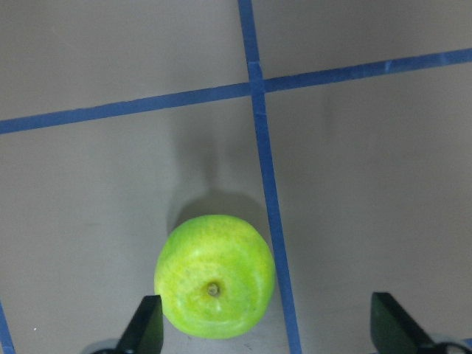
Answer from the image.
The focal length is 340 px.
The green apple, relative to the gripper: left side or right side?
(a) right
(b) left
Answer:
(b)
fingertips to the green apple, forward component along the gripper's pointing direction only?
(a) 7.1 cm
(b) 5.0 cm
Answer:
(b)
